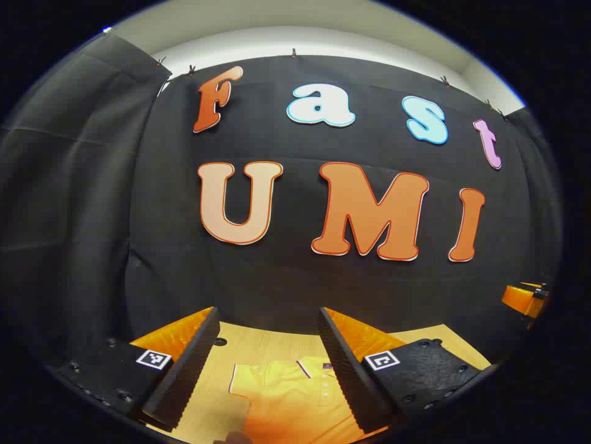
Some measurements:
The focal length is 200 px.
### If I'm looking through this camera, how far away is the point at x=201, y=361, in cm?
Around 8.1 centimeters.

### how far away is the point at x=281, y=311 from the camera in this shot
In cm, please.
Its depth is about 63.2 centimeters.

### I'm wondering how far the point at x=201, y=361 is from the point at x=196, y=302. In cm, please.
69.9 centimeters or so.

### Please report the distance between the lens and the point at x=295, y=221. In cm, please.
Somewhere near 60.4 centimeters.

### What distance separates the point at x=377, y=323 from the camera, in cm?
Its depth is about 56.1 centimeters.

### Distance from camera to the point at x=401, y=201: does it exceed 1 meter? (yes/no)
No

